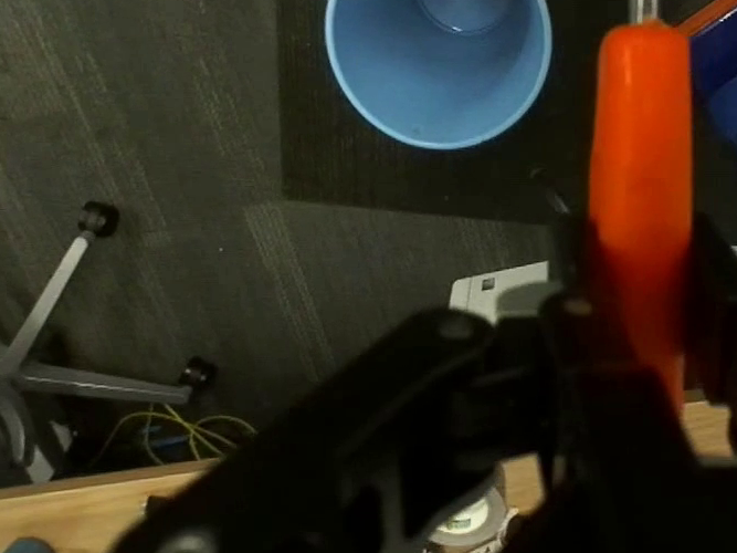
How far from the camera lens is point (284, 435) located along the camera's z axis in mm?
99

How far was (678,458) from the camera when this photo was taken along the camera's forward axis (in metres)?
0.082

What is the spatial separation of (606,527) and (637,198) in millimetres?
84

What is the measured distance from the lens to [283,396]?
1.567 metres

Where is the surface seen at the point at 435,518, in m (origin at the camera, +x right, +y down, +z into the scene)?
(0.010, 0.034, 0.117)

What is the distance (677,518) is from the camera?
0.235 ft

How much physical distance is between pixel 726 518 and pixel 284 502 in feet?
0.148

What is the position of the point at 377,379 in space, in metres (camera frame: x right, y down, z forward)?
(0.001, 0.014, 0.108)

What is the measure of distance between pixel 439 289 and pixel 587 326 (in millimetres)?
1293

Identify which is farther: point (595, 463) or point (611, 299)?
point (611, 299)

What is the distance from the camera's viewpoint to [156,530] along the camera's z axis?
88mm

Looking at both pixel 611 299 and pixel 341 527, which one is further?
pixel 611 299

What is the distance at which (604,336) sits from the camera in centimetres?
11.4

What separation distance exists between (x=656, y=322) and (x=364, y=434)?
0.070 m

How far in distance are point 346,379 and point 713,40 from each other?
1.036ft

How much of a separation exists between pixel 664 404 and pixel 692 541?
24 mm

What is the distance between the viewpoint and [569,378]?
0.319 ft

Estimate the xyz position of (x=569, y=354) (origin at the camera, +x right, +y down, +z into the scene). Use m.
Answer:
(0.027, 0.011, 0.108)

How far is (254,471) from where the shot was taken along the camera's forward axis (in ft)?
0.309

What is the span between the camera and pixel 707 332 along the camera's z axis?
137 mm
